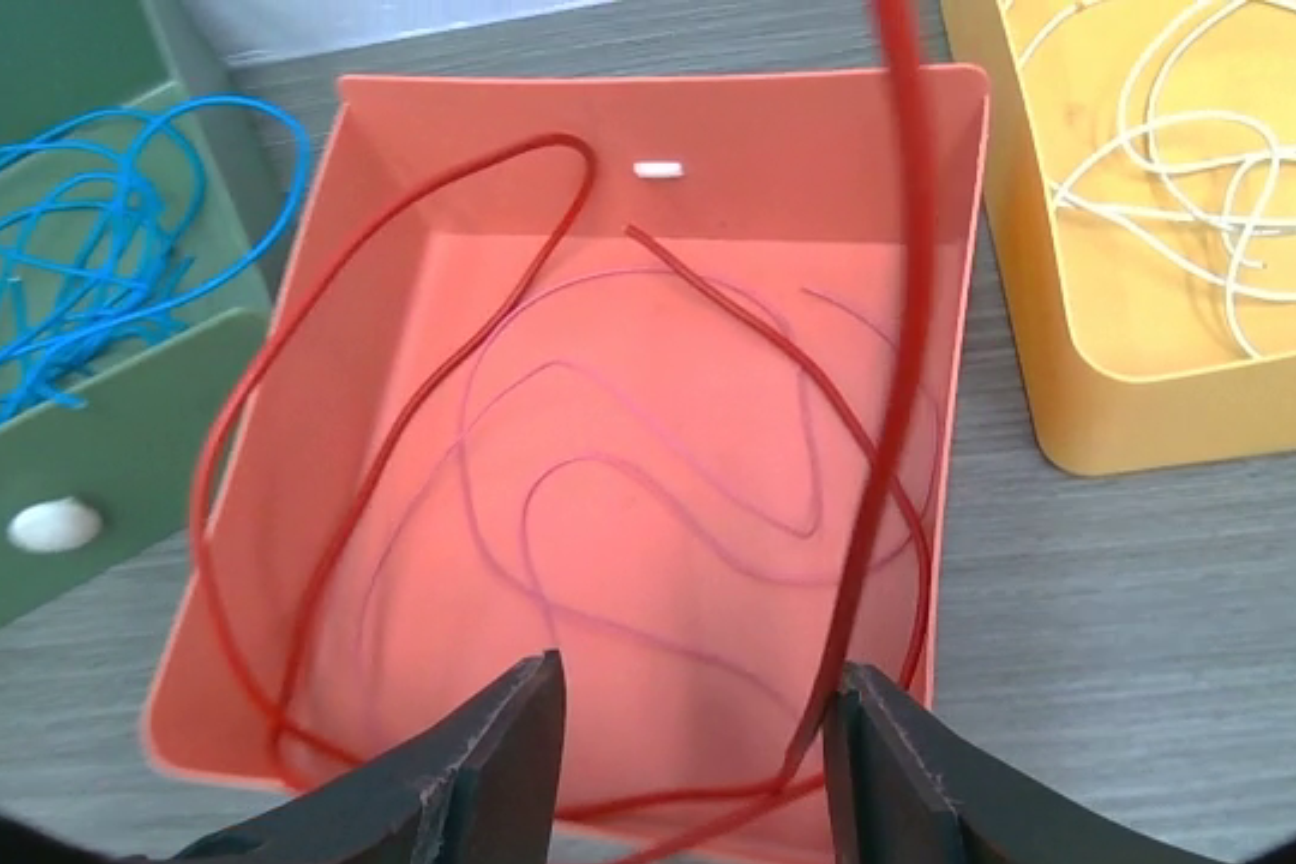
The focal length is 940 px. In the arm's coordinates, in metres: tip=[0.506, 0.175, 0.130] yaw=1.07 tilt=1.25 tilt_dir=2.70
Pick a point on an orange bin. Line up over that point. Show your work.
Orange bin: pixel (620, 493)
Going straight down, the gripper lands at: (773, 788)
Offset right in the picture ~ -0.044 m
Offset up in the picture ~ 0.089 m
Picture right, in the arm's axes = (cos(yaw), sin(yaw)) = (cos(1.07), sin(1.07)) = (0.480, 0.877)
Picture up, in the arm's axes = (-sin(yaw), cos(yaw)) = (-0.877, 0.480)
Move = offset right * picture right + offset up * picture up = -0.044 * (0.480, 0.877) + 0.089 * (-0.877, 0.480) = (-0.099, 0.004) m
Goal = tip + move = (0.506, 0.175) + (-0.099, 0.004) = (0.407, 0.179) m
Distance to move = sqrt((-0.099)**2 + 0.004**2) = 0.099 m
Already lined up (within 0.02 m)? 0.099 >= 0.02, so no
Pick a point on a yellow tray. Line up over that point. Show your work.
Yellow tray: pixel (1158, 385)
Going straight down, the gripper lands at: (773, 788)
Offset right in the picture ~ 0.095 m
Offset up in the picture ~ 0.078 m
Picture right, in the arm's axes = (cos(yaw), sin(yaw)) = (cos(1.07), sin(1.07)) = (0.480, 0.877)
Picture up, in the arm's axes = (-sin(yaw), cos(yaw)) = (-0.877, 0.480)
Move = offset right * picture right + offset up * picture up = 0.095 * (0.480, 0.877) + 0.078 * (-0.877, 0.480) = (-0.023, 0.121) m
Goal = tip + move = (0.506, 0.175) + (-0.023, 0.121) = (0.483, 0.296) m
Distance to move = sqrt((-0.023)**2 + 0.121**2) = 0.123 m
Already lined up (within 0.02 m)? 0.123 >= 0.02, so no
